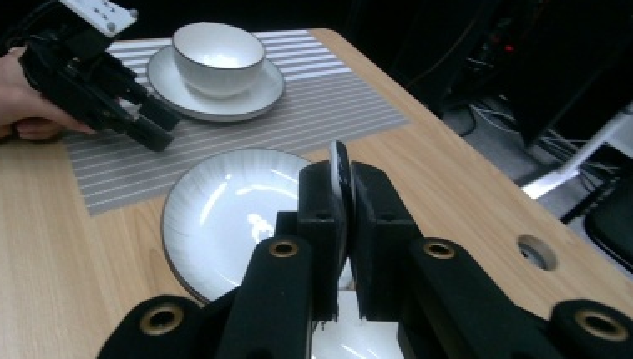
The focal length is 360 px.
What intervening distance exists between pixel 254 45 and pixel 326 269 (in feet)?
1.488

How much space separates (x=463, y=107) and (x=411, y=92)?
19.64 inches

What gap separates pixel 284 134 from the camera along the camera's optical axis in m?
0.472

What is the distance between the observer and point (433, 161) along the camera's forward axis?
0.515 m

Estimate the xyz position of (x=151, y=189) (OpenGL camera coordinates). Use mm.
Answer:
(-167, -10, -360)

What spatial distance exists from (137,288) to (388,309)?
27.1cm

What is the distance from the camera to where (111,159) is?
37.3 cm

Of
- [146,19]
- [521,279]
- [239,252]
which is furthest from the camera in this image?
[146,19]

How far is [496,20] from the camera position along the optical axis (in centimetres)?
176.2

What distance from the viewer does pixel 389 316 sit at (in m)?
0.083

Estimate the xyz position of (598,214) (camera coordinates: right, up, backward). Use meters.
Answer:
(0.658, -0.082, -0.866)

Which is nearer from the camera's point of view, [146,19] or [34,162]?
[34,162]

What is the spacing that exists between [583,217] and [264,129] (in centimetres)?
83.9

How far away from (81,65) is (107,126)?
0.184ft

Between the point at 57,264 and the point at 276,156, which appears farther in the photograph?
the point at 276,156

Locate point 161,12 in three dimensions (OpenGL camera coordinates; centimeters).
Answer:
(-59.0, 63.5, -134.4)

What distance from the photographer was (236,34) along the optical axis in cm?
48.7

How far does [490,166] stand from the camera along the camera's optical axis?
54.2 cm

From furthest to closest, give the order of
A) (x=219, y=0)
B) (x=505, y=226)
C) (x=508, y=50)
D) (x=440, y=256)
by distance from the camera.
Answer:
(x=508, y=50) → (x=219, y=0) → (x=505, y=226) → (x=440, y=256)

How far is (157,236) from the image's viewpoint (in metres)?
0.327

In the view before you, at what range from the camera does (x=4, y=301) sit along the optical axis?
0.851 ft

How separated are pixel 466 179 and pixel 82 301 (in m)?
0.461

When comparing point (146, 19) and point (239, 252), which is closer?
point (239, 252)
